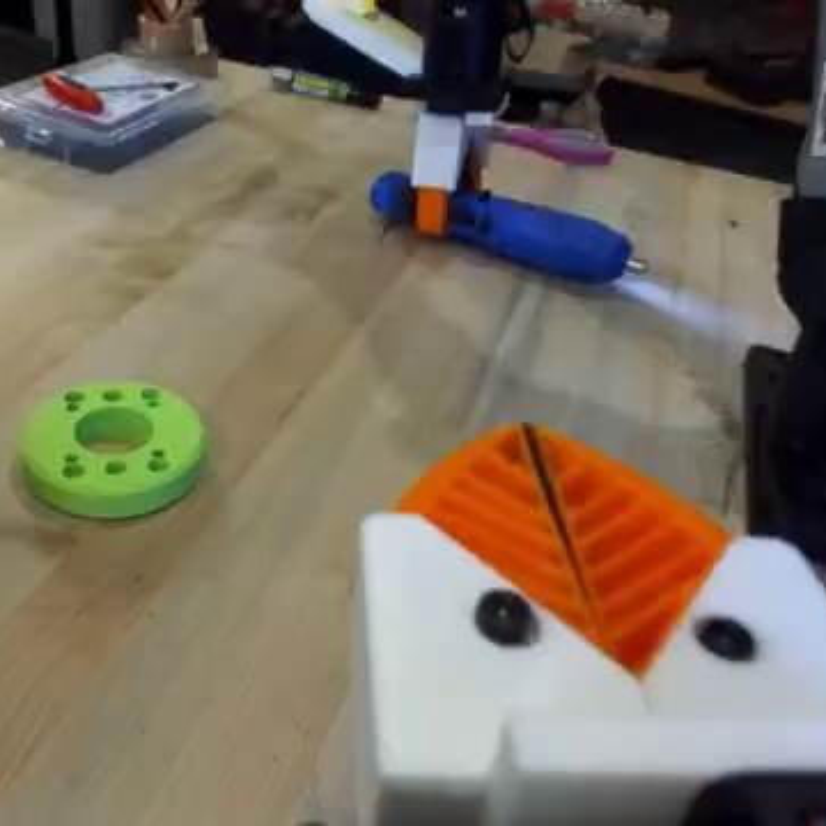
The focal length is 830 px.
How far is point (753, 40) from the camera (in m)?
1.937
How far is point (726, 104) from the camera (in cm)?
183.7
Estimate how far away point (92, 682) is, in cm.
31.9
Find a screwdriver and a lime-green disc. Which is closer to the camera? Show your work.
Screwdriver: pixel (565, 244), depth ≈ 61.3 cm
Lime-green disc: pixel (115, 432), depth ≈ 42.6 cm
Compare the depths: 42.6 < 61.3
Closer: lime-green disc
